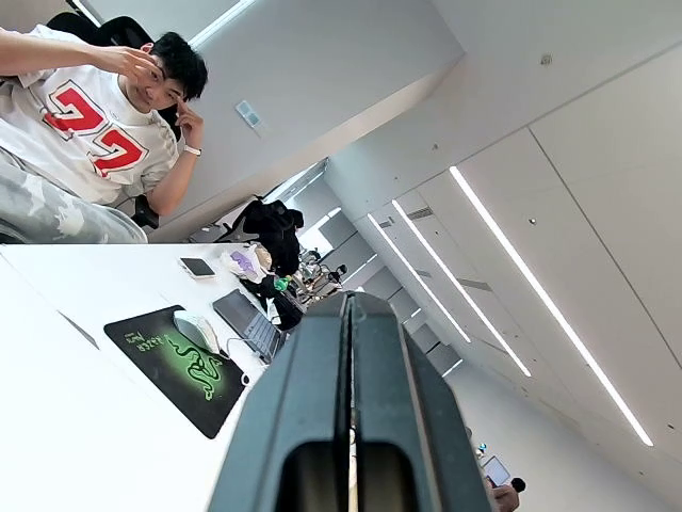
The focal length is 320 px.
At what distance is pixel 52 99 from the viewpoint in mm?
960

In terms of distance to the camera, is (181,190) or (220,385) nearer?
(220,385)

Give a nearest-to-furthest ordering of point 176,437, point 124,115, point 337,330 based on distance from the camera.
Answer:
1. point 337,330
2. point 176,437
3. point 124,115

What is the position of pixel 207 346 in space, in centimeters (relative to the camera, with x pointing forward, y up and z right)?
(68.5, -14.1, -29.9)

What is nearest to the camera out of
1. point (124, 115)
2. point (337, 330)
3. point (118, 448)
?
point (337, 330)

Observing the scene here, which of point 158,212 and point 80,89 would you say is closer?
point 80,89

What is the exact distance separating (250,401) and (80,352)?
48.5 centimetres

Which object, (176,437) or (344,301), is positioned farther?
(176,437)

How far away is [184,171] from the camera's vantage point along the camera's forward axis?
122.3 cm

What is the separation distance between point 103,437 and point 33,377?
0.096 m

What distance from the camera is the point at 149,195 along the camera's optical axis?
1.230 meters

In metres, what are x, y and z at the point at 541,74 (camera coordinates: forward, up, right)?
(2.054, 1.310, 1.234)

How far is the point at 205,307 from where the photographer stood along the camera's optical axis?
862mm

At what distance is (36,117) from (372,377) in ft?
4.472

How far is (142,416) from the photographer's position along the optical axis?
0.426 m

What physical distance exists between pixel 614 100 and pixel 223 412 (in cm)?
247.9

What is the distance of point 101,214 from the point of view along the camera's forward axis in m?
0.790

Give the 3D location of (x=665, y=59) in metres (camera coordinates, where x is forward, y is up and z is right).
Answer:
(1.493, 1.056, 1.518)

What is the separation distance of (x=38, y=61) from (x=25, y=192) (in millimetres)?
424

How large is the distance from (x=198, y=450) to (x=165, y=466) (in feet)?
0.239

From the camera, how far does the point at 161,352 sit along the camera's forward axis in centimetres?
56.3

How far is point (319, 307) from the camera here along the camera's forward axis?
0.084m

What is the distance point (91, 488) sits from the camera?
0.305 m
